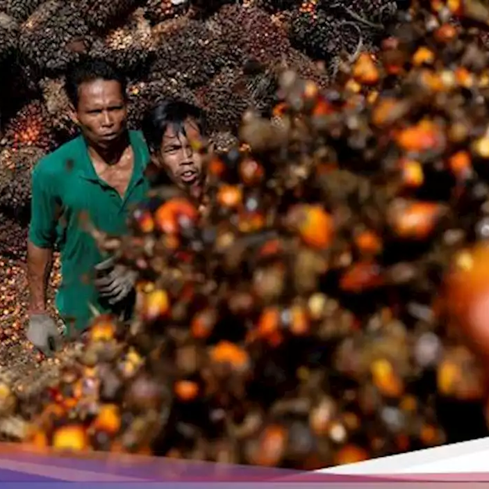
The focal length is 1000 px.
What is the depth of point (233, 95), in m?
4.359
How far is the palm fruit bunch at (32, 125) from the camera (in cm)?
460.5
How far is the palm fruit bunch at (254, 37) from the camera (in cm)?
444.9
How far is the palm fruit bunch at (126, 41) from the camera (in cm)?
448.0
